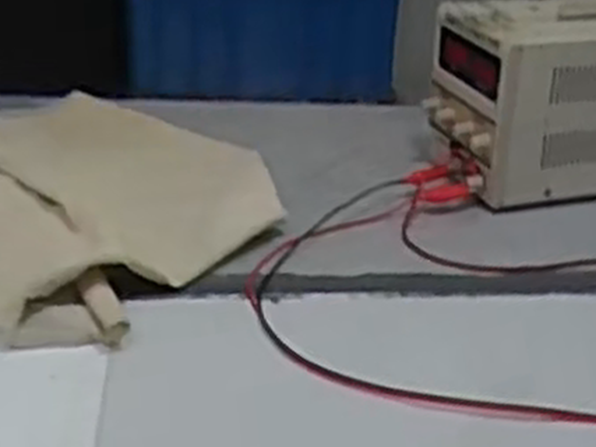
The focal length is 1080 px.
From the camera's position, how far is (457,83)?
3.047ft

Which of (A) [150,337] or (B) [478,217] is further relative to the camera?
(B) [478,217]

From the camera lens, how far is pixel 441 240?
90.4 centimetres

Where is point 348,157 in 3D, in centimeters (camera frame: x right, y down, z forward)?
(4.9, -6.4, 105.3)

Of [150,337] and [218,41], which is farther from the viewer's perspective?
[218,41]

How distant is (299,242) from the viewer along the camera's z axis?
0.83m

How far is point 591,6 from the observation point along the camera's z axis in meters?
0.94

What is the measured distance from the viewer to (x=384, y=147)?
106.6 cm

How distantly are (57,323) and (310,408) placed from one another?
0.577 feet

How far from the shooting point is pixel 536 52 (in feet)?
2.83

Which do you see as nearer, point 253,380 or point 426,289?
point 253,380

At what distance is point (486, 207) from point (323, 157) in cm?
20.5

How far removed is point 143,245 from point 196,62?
1326 mm

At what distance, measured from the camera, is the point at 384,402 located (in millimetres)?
607

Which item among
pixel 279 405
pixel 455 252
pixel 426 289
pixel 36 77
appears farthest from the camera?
pixel 36 77

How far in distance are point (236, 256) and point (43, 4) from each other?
4.269 feet

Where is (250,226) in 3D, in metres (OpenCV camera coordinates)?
(-0.035, 0.003, 0.832)

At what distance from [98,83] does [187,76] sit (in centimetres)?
16.0

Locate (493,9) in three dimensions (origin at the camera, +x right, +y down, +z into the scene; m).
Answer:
(0.170, -0.188, 0.937)

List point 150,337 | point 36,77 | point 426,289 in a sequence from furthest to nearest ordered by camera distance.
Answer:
point 36,77 → point 426,289 → point 150,337

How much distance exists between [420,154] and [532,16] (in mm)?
180

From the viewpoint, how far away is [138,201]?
0.83 metres

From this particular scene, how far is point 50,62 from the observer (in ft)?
6.59
